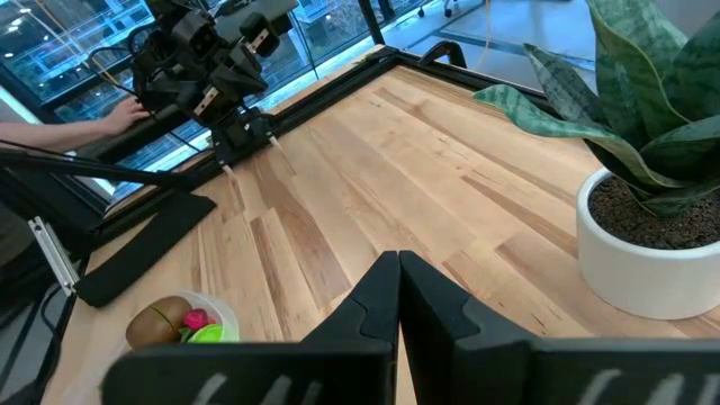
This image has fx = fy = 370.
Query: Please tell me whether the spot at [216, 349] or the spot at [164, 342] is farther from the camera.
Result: The spot at [164, 342]
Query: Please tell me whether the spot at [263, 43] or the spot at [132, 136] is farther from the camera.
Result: The spot at [132, 136]
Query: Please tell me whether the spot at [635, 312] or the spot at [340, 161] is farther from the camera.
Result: The spot at [340, 161]
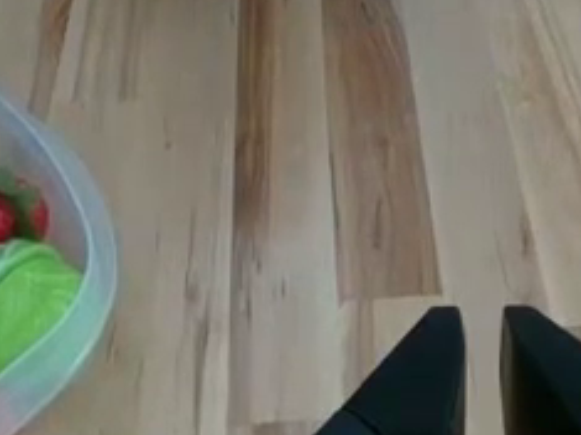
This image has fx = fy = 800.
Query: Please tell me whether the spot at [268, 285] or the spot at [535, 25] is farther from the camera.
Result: The spot at [535, 25]
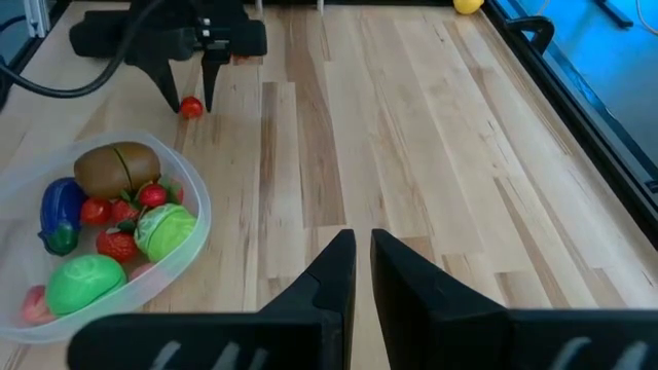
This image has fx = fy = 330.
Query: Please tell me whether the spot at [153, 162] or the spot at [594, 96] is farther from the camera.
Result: The spot at [594, 96]
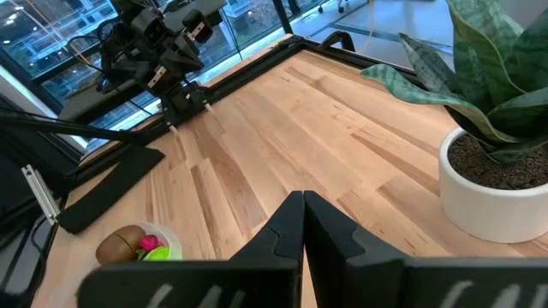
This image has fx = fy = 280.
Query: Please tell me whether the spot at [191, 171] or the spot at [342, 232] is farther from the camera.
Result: The spot at [191, 171]
